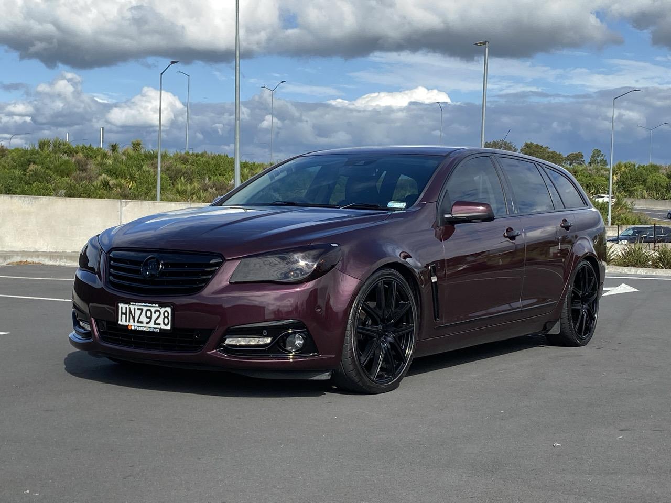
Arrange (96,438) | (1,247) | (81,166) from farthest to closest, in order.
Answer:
1. (81,166)
2. (1,247)
3. (96,438)

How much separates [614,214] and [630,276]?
4398 centimetres

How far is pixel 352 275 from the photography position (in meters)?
5.89

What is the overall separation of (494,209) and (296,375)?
7.97ft

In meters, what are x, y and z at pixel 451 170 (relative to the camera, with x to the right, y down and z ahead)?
(0.84, -0.59, 7.20)

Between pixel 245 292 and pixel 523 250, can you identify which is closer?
pixel 245 292

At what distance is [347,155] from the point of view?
7.61 meters

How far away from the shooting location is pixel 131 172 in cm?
5662

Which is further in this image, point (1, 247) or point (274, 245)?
point (1, 247)

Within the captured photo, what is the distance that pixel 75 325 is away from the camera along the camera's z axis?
255 inches

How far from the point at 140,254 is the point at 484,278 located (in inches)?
100

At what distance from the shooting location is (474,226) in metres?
7.14

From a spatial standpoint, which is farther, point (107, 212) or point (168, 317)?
point (107, 212)

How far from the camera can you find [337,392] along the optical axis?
621cm

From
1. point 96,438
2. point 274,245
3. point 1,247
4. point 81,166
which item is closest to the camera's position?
point 96,438

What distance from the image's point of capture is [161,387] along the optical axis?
6.18 meters

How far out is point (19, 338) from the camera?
27.4 ft

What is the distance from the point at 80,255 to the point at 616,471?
12.1 ft

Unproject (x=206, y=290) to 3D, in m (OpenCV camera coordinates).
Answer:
(-0.74, 0.22, 5.68)

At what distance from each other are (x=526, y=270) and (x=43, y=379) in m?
3.68

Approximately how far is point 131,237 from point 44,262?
46.5 feet

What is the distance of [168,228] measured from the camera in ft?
20.3

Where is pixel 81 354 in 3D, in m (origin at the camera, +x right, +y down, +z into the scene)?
(-1.92, 0.78, 7.48)
